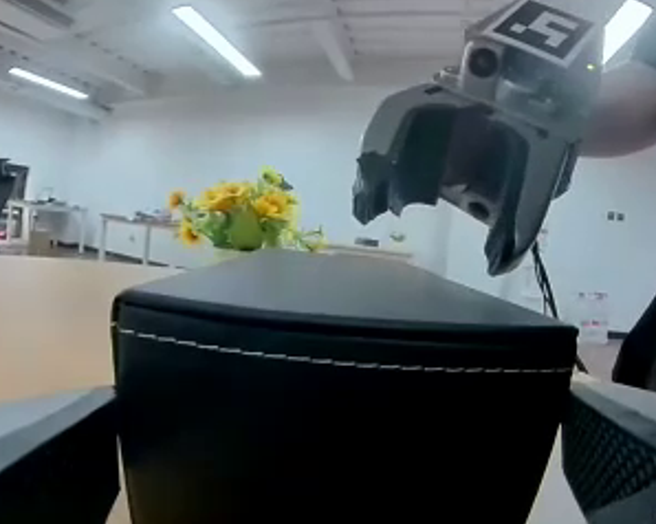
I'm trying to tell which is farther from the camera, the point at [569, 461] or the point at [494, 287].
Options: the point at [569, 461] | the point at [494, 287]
the point at [494, 287]
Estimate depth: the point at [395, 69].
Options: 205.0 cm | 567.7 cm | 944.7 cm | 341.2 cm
341.2 cm
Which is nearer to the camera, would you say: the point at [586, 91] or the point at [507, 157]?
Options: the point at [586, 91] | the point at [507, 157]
the point at [586, 91]
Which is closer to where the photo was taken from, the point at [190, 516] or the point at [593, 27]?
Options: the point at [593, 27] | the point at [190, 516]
the point at [190, 516]
